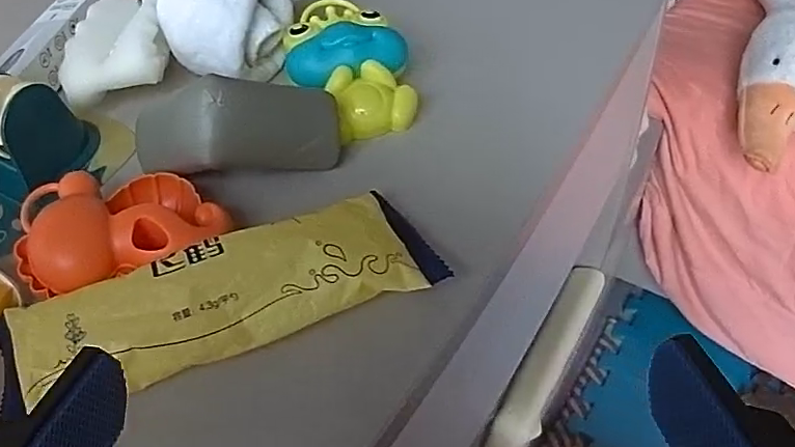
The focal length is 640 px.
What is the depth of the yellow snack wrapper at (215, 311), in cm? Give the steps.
True span ≈ 3.6 cm
Endpoints: (192, 246), (232, 357)
Span in pixels = √((232 - 192)² + (357 - 246)²) = 118 px
Distance from the camera = focal length × true span / span in pixels = 640 × 3.6 / 118 = 19.5 cm
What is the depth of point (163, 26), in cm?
27.4
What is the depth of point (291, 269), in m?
0.189
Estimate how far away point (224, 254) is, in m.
0.187
